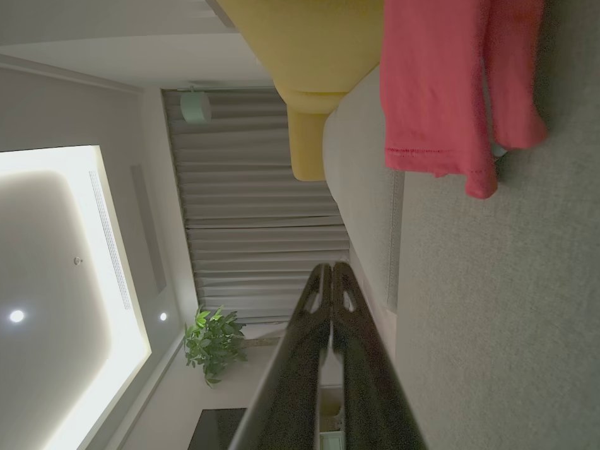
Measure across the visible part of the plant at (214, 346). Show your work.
Actual size ~ 59.7 cm
Endpoints: (186, 348), (240, 345)
Size in pixels = sqrt((240 - 186)**2 + (348 - 345)**2) = 54 px
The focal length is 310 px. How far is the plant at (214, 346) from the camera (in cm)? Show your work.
Distance = focal length * actual size / size in pixels = 310 * 59.7 / 54 = 342.7 cm
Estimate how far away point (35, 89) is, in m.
2.13
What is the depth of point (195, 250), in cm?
398.5
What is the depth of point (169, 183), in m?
3.63
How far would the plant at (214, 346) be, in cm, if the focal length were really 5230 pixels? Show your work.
Distance = focal length * actual size / size in pixels = 5230 * 59.7 / 54 = 5782.1 cm
